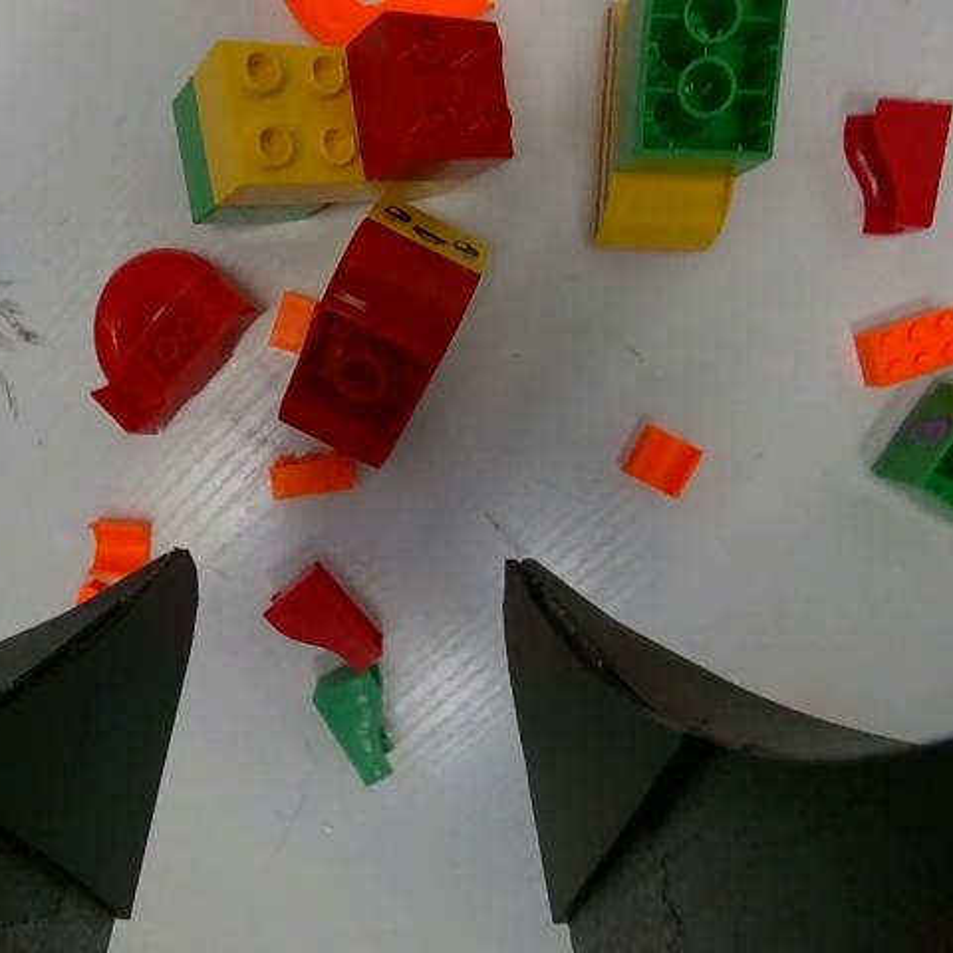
After turning this image 90 degrees to the right, is the red lego near (x=171, y=318) in the bottom or top half?
top
When the green brick near (x=701, y=64) is dragged toward the photo's centre, which side of it trails, right or left?
right
If a banner gradually covered the image from the bottom up, which of the green brick near (x=701, y=64) or the red lego near (x=171, y=318) would be hidden first?
the red lego
Taking horizontal pixel position as a number rising toward the right, does the red lego near (x=171, y=318) score lower than the orange brick near (x=908, y=348)?
yes
